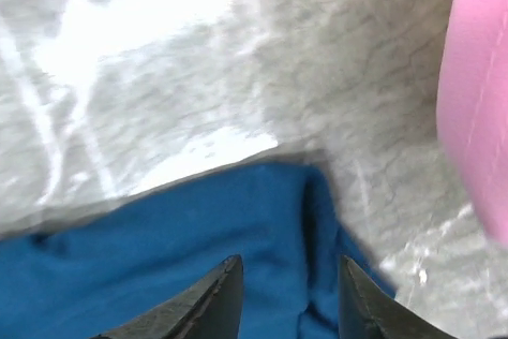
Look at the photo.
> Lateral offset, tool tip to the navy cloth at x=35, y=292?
139 mm to the left
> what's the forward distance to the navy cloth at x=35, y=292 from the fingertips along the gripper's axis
29 mm
